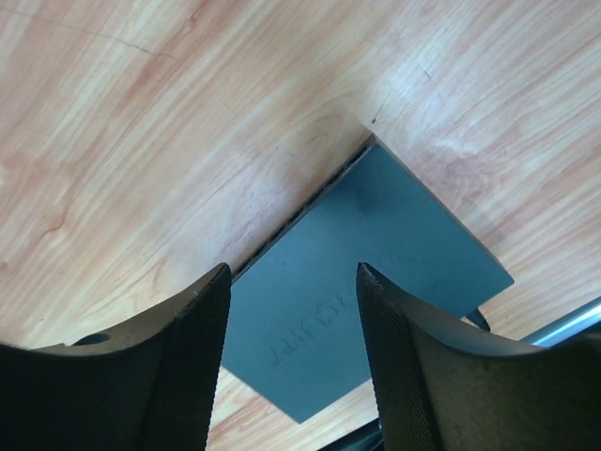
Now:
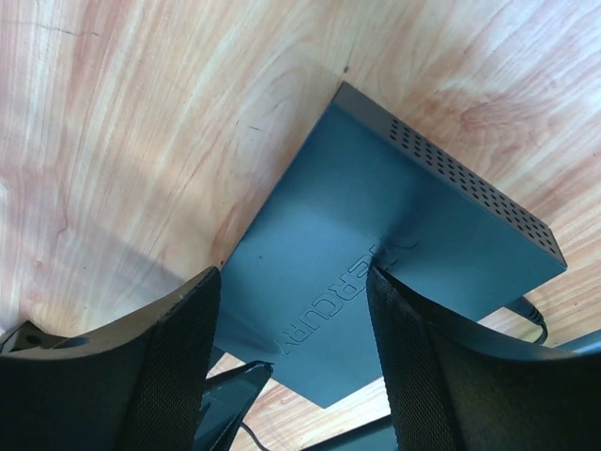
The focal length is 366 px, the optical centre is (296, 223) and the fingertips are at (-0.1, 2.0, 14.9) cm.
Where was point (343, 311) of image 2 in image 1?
[343, 318]
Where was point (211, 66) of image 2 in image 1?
[268, 100]
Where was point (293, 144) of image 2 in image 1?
[320, 171]
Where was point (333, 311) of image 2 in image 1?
[335, 318]
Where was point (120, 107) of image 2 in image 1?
[171, 119]
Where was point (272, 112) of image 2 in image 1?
[309, 144]
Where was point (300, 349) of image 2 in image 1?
[293, 359]
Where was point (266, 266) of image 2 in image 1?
[282, 272]
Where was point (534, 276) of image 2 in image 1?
[489, 289]
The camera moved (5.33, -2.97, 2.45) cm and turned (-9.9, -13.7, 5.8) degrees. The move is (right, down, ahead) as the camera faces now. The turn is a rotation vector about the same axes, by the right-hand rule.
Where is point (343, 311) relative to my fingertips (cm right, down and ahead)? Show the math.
In image 1: (343, 318)
Lens distortion: small
Corrected for the turn = (343, 318) rotated by (9.9, 13.7, -5.8) degrees = (441, 247)
Parallax in x = 441 - 343 = 98 px
Pixels from centre = 441 - 296 = 145 px
Depth = (focal length * move right - pixels from centre * move ahead) / parallax = (366 * 5.33 - 145 * 2.45) / 98 = (1950.78 - 355.25) / 98 = 1595.53 / 98 = 16.3 cm
Right of the camera = (x - centre x) * depth / focal length = (343 - 296) * 16.3 / 366 = 2.1 cm
Down from the camera = (y - centre y) * depth / focal length = (311 - 223) * 16.3 / 366 = 3.9 cm
From the fingertips = (right, down, depth) - fingertips = (2.1, 3.9, 16.3) - (-0.1, 2.0, 14.9) = (2.2, 1.9, 1.4) cm
Would closing now pinch that exact spot? no
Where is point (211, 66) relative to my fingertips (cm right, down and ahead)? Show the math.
In image 1: (268, 100)
Lens distortion: small
Corrected for the turn = (268, 100) rotated by (9.9, 13.7, -5.8) degrees = (341, 22)
Parallax in x = 341 - 211 = 130 px
Pixels from centre = 341 - 296 = 45 px
Depth = (focal length * move right - pixels from centre * move ahead) / parallax = (366 * 5.33 - 45 * 2.45) / 130 = (1950.78 - 110.25) / 130 = 1840.53 / 130 = 14.2 cm
Right of the camera = (x - centre x) * depth / focal length = (211 - 296) * 14.2 / 366 = -3.3 cm
Down from the camera = (y - centre y) * depth / focal length = (66 - 223) * 14.2 / 366 = -6.1 cm
From the fingertips = (right, down, depth) - fingertips = (-3.3, -6.1, 14.2) - (-0.1, 2.0, 14.9) = (-3.2, -8.1, -0.7) cm
Would closing now pinch that exact spot? no
